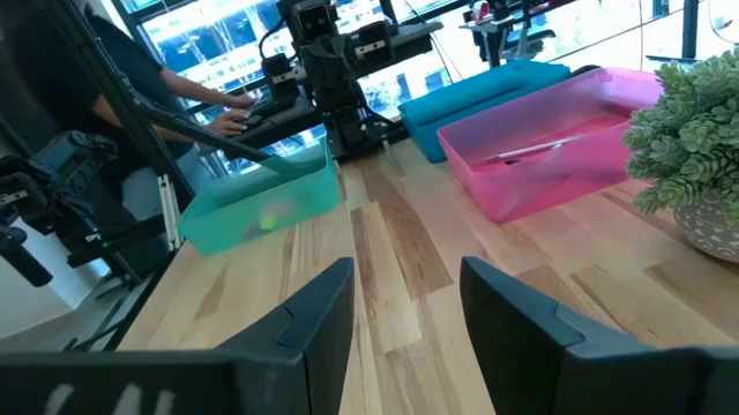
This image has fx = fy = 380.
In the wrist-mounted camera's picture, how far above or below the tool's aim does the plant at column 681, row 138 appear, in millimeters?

up: 15 millimeters

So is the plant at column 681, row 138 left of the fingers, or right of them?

right

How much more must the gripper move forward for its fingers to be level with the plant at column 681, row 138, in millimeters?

138 millimeters

